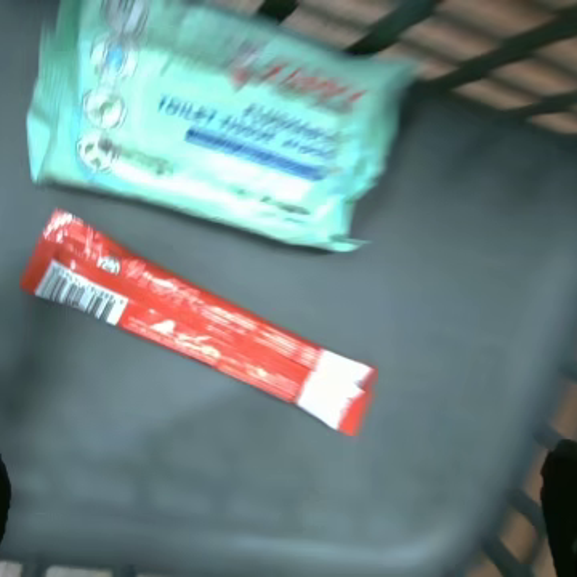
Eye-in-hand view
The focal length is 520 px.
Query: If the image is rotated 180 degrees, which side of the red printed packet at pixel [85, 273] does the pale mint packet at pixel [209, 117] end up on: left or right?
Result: Left
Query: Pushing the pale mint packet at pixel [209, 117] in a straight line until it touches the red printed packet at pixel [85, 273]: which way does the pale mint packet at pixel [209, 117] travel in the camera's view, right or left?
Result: Left
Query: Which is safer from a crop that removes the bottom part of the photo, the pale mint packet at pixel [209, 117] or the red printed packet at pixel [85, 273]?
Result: The pale mint packet
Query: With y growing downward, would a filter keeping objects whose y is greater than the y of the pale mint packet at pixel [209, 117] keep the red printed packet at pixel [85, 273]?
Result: Yes
